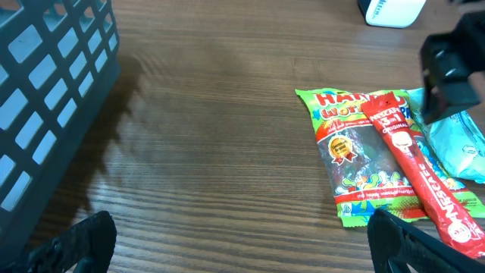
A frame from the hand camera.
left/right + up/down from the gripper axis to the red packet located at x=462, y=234 right by 17 centimeters, down by 8 centimeters
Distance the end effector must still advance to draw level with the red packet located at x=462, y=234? 7 centimeters
